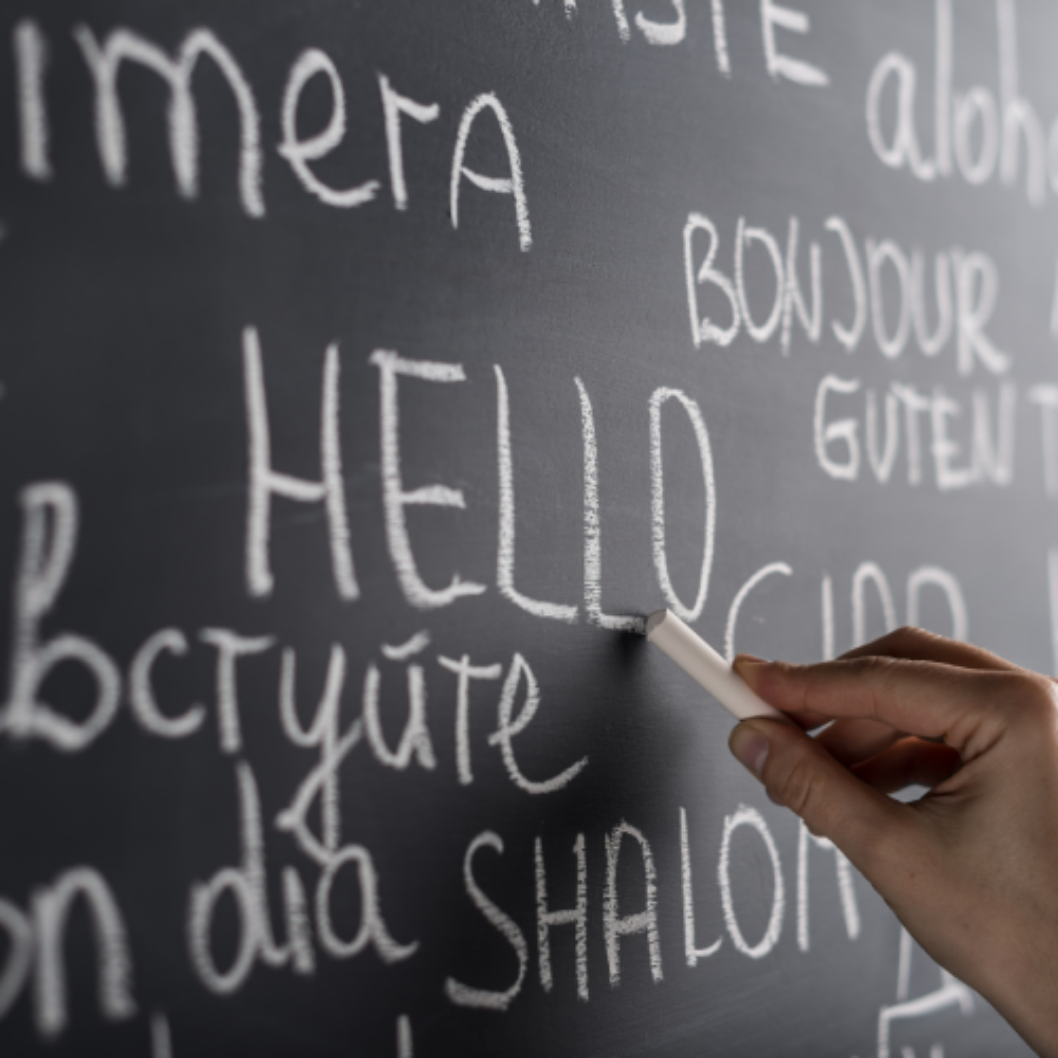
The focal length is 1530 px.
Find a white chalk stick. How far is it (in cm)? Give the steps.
Location: (707, 667)
Edge pixels: (650, 616), (788, 722)
Span in the image = sqrt((788 - 650)^2 + (722 - 616)^2) = 174 px
Physical span: about 4.6 cm
Distance from the camera = focal length * physical span / span in the image = 1530 * 4.6 / 174 = 40.4 cm
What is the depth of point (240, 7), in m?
0.359
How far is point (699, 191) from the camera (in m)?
0.437
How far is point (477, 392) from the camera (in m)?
0.391
